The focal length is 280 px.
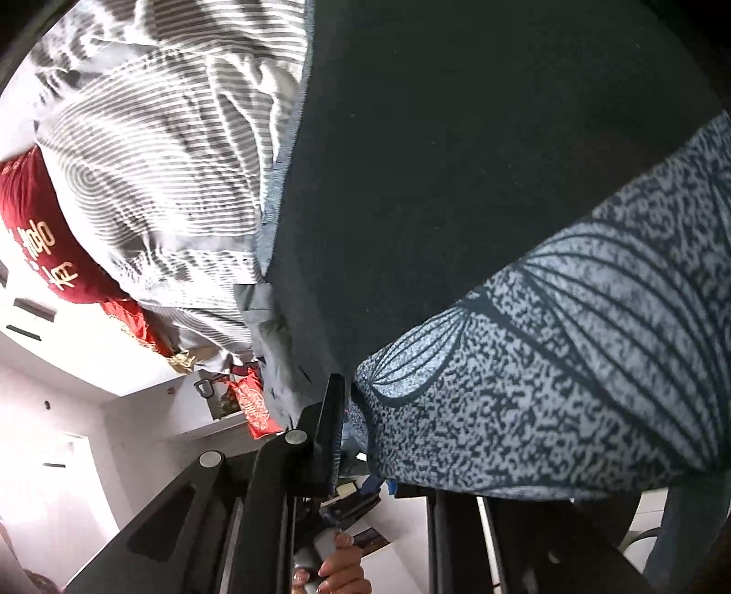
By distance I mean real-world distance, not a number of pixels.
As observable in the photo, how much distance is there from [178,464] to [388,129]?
430.5 centimetres

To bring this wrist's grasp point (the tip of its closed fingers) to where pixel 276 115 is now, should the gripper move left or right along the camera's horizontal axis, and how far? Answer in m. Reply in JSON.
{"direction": "left", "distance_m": 0.114}

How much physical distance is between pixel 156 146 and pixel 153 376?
237.9 centimetres

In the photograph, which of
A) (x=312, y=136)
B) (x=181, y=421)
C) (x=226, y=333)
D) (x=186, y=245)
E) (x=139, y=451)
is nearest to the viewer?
(x=312, y=136)

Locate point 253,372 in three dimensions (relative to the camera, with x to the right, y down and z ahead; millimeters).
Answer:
(-609, 361, 1493)

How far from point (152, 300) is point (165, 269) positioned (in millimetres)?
238

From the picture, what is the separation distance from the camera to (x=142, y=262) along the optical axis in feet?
1.870

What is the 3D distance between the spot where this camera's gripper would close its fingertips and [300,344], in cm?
30.0

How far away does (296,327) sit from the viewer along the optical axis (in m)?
0.405

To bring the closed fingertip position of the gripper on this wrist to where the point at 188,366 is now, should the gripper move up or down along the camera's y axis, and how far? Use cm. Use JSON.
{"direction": "down", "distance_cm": 25.4}

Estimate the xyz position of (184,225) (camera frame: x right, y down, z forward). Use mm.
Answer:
(-374, -176, 497)

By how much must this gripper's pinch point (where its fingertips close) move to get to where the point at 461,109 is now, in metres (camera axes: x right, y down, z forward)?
(0.035, -0.109, -0.050)

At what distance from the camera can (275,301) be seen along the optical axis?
49.8 cm

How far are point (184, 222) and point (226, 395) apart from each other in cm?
323.7

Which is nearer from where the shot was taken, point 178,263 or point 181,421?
point 178,263

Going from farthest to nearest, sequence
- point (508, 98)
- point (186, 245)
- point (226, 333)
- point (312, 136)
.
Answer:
point (226, 333) → point (186, 245) → point (312, 136) → point (508, 98)

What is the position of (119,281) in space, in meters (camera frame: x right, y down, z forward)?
(-0.736, -0.083, 0.625)

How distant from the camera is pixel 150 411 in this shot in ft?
8.964

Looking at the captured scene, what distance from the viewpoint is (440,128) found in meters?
0.092

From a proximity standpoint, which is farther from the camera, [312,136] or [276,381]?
[276,381]

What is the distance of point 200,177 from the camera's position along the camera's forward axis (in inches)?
15.57

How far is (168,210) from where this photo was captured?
1.515 feet

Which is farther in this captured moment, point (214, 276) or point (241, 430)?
point (241, 430)

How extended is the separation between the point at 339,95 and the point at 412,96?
0.075m

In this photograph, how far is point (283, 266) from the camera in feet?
1.281

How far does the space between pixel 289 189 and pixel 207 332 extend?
3.023ft

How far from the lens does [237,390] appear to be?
5.252ft
